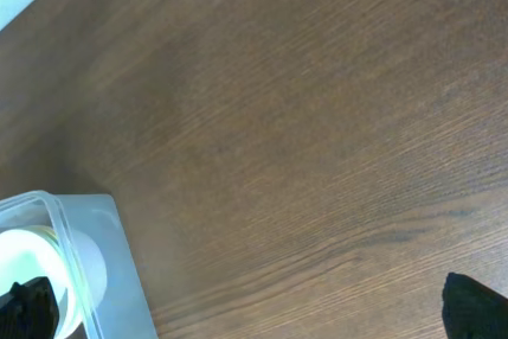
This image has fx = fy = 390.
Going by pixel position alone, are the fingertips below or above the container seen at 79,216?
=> Below.
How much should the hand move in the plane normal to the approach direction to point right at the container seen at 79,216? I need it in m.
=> Left: 0.150 m, down: 0.125 m.
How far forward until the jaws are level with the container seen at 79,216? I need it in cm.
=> 22.6 cm.
